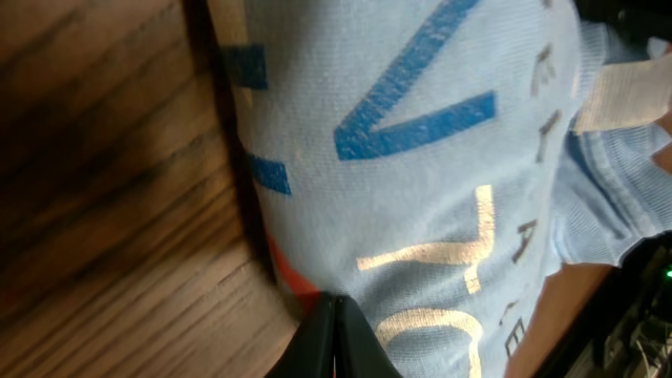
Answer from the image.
1. What distance along the pointing axis separates the jaws from the T-shirt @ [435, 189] (cm)?
To be level with the T-shirt, the gripper must still advance 1.4cm.
2. In this wrist-cam shot, should you move up or down to point straight at the T-shirt?
In the wrist camera image, pointing straight at the T-shirt requires the gripper to move up.
3. so is the T-shirt left of the tool tip or what
Reply YES or NO.
NO
